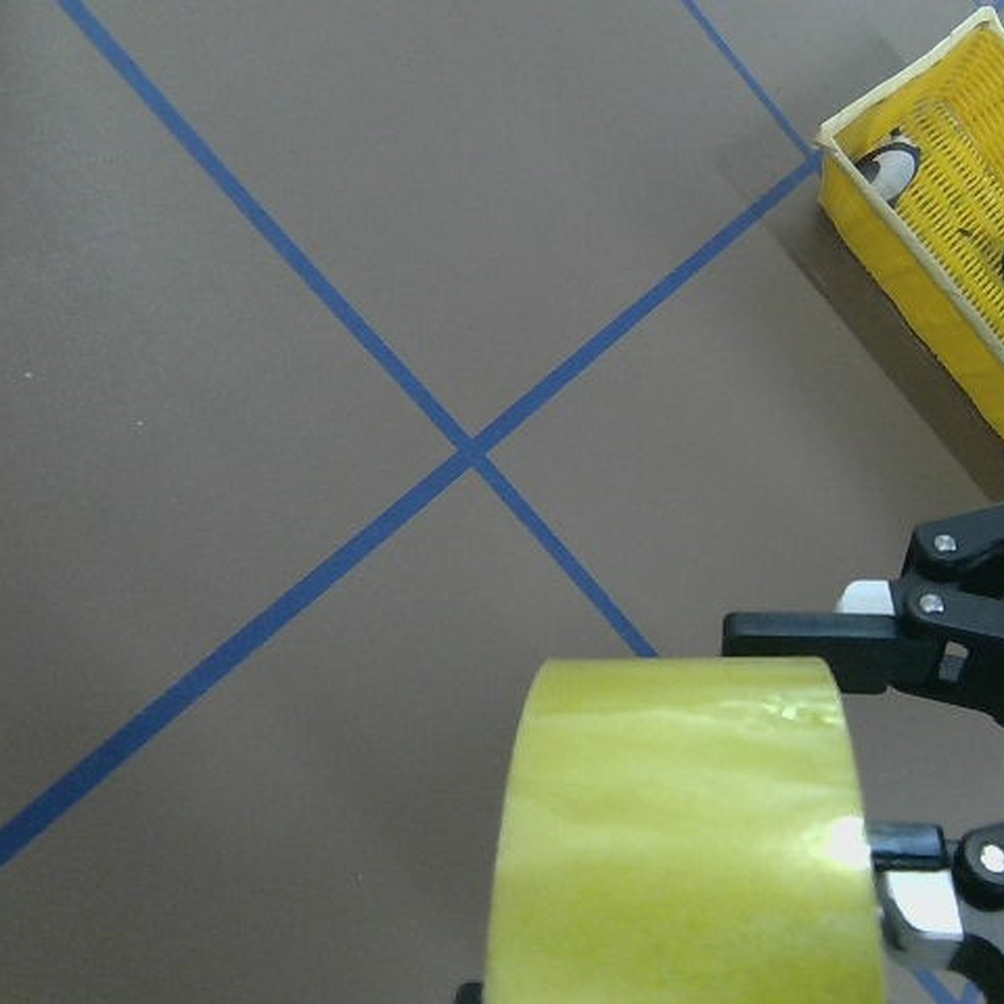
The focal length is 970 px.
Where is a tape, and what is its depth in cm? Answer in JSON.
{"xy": [685, 852], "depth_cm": 14.2}
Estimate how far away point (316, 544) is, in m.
0.420
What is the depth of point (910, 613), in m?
0.220
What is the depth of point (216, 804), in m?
0.367
